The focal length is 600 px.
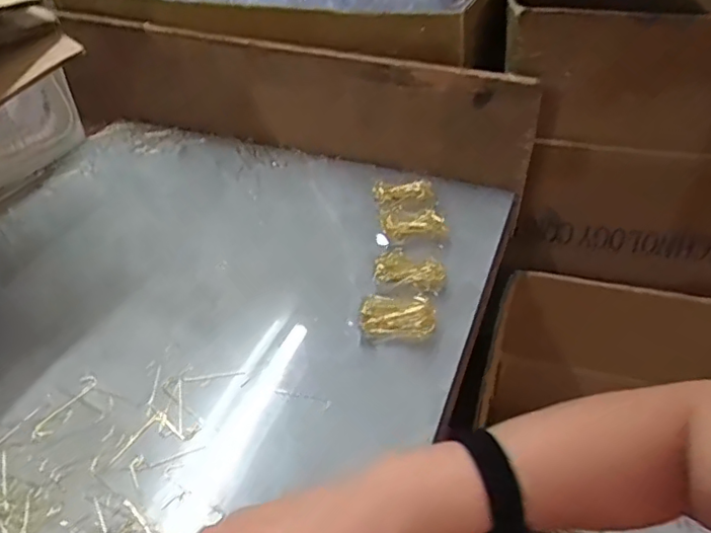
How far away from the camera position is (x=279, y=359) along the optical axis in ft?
1.790

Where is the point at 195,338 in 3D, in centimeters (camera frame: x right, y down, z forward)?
(-15.1, 6.9, 57.2)

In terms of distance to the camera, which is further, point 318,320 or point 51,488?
point 318,320

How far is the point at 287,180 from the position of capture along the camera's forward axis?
0.797 m

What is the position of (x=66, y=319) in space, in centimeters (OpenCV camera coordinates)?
(-29.3, 5.4, 61.1)

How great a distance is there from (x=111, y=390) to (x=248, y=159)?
0.414 m

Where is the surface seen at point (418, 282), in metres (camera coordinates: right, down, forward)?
(0.064, 0.016, 0.611)

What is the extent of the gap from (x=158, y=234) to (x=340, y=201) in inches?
8.76

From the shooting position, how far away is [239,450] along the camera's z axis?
1.586 feet

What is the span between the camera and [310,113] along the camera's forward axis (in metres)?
0.826

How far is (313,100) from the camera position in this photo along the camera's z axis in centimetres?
80.7

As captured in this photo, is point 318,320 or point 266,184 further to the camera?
point 266,184

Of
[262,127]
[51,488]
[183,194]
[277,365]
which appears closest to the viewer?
[51,488]

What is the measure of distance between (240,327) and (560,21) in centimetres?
46.5

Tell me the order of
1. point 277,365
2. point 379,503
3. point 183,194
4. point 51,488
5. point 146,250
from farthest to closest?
point 183,194 → point 146,250 → point 277,365 → point 51,488 → point 379,503

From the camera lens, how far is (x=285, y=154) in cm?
85.6

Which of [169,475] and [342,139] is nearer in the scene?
[169,475]

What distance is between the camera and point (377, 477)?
35.1 centimetres

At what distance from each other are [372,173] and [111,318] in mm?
372

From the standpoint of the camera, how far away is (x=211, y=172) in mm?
820

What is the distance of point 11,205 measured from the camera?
2.523 feet

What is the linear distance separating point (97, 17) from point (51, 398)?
1.917 feet

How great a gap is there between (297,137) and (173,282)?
32.1 cm
